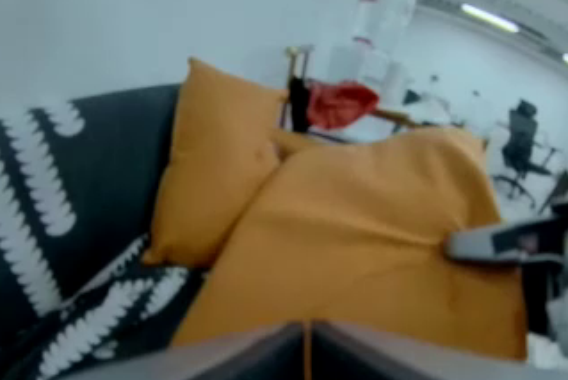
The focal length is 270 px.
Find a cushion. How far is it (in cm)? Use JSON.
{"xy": [223, 152], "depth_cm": 41.7}
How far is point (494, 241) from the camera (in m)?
0.180
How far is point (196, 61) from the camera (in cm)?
43.0
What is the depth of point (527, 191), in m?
2.443
